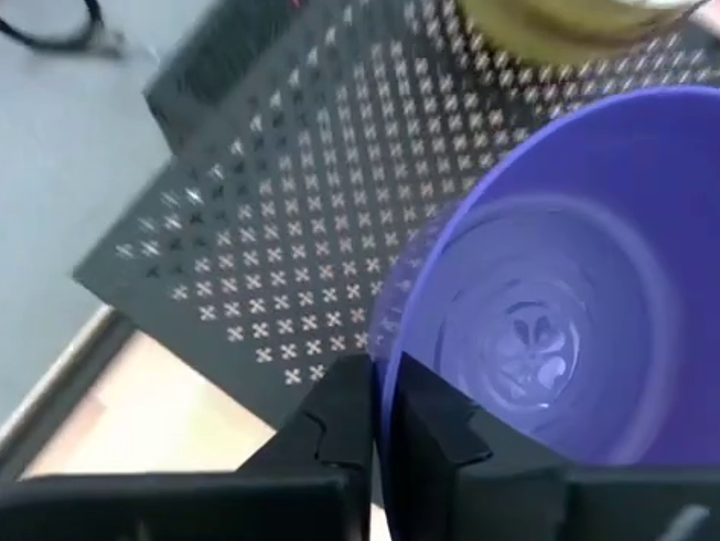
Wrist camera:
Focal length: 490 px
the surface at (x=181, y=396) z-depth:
33.2 cm
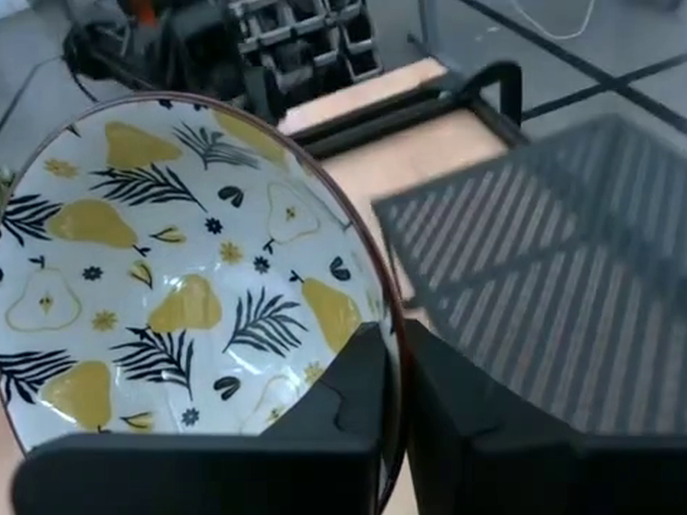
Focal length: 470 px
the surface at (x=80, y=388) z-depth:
14.4 cm
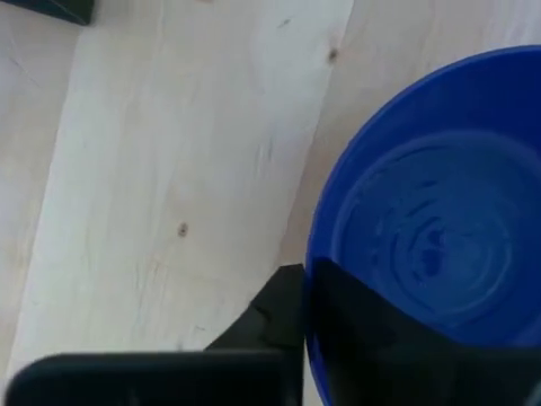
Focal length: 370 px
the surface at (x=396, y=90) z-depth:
13.0 cm
